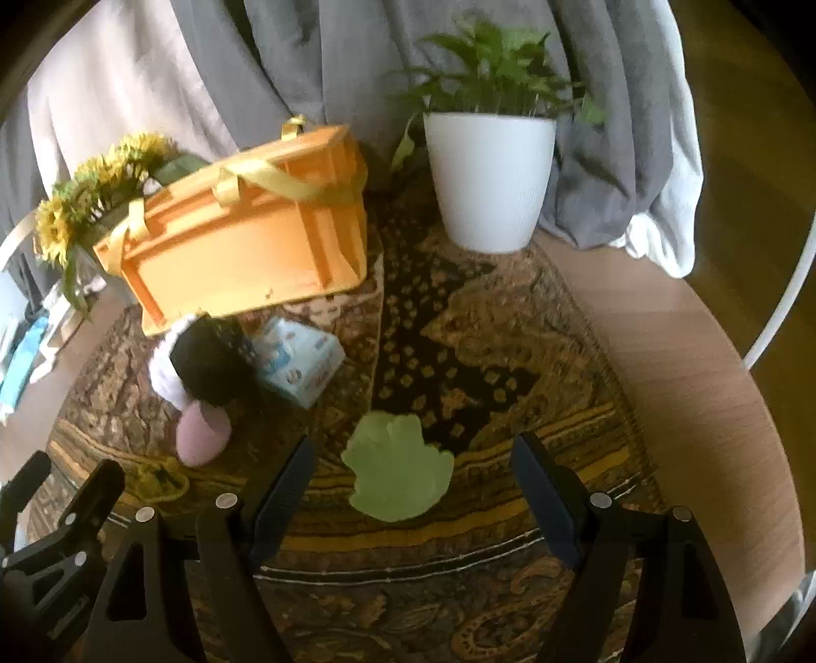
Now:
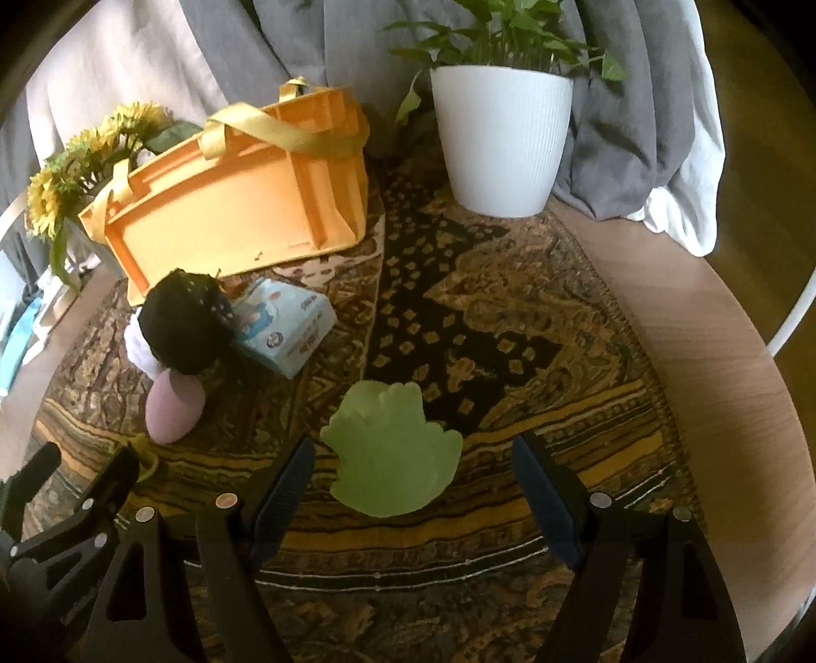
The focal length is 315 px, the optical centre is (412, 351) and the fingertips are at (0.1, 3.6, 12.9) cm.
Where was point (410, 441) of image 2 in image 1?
[412, 460]
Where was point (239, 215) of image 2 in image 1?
[251, 257]
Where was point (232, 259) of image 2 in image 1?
[244, 296]
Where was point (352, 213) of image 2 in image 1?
[354, 254]
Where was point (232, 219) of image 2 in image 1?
[244, 261]
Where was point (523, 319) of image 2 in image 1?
[506, 353]
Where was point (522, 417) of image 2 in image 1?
[505, 438]
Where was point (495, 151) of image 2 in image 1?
[484, 193]
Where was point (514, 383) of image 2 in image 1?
[498, 409]
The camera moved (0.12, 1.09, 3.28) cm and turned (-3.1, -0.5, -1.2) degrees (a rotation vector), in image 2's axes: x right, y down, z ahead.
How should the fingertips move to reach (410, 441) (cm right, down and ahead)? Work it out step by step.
Same point in image 1: (412, 460)
Lens distortion: small
With the camera's turn undone = (412, 460) rotated by (3.1, 0.5, 1.2) degrees = (413, 441)
Disparity in x = 413 - 410 = 3 px, too small to triangulate
Depth: about 11.7 cm
Right of the camera = (x - centre x) * depth / focal length = (410 - 412) * 11.7 / 315 = -0.1 cm
Down from the camera = (y - centre y) * depth / focal length = (441 - 351) * 11.7 / 315 = 3.3 cm
From the fingertips = (right, down, depth) - fingertips = (-0.1, 3.3, 11.7) - (0.1, 3.6, 12.9) = (-0.2, -0.3, -1.2) cm
Between the fingers? yes
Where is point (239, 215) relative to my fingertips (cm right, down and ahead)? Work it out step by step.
Same point in image 1: (251, 257)
Lens distortion: too large to triangulate
Depth: about 22.0 cm
Right of the camera: about -14.7 cm
Down from the camera: about -11.6 cm
From the fingertips = (right, down, depth) - fingertips = (-14.7, -11.6, 22.0) - (0.1, 3.6, 12.9) = (-14.8, -15.2, 9.1) cm
Between the fingers? no
